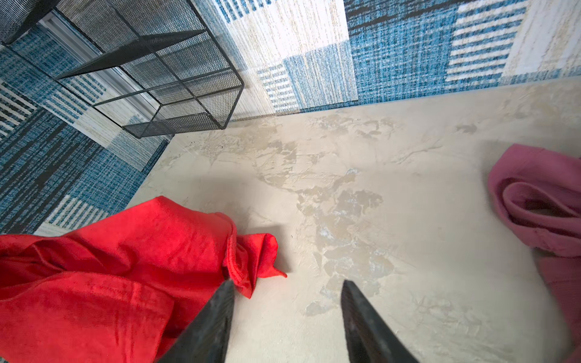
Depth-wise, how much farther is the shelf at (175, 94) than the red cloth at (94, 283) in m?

about 0.360 m

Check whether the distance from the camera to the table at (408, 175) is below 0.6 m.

yes

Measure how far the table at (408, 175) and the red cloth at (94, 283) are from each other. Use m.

about 0.378 m

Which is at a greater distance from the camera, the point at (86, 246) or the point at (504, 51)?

the point at (504, 51)

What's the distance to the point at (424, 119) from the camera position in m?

about 0.321 m

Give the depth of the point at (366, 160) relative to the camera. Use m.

about 0.326 m

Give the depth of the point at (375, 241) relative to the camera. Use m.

about 0.260 m

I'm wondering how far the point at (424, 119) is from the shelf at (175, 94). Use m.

about 0.581 m

